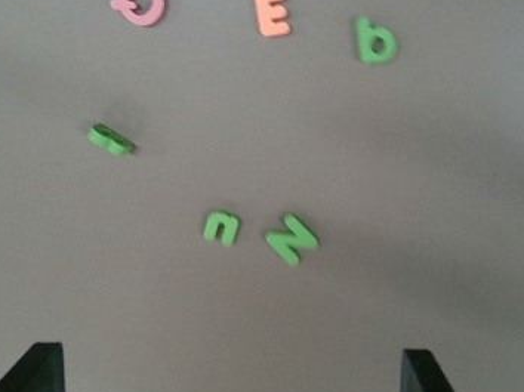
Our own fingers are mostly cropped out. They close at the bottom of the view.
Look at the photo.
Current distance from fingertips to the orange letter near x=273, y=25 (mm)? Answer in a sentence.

From the end effector fingertips to the orange letter near x=273, y=25 it is 289 millimetres.

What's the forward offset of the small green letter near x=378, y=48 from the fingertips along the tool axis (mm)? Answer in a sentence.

Only counting the approach direction, the small green letter near x=378, y=48 is forward of the fingertip plane by 259 millimetres.

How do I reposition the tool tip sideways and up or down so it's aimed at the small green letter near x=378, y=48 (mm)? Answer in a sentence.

To aim the arm at the small green letter near x=378, y=48, jog it 88 millimetres to the right and 119 millimetres up.

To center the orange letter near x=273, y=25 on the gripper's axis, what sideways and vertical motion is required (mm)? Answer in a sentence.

To center the orange letter near x=273, y=25 on the tool axis, the gripper moves 12 millimetres to the right and 134 millimetres up.

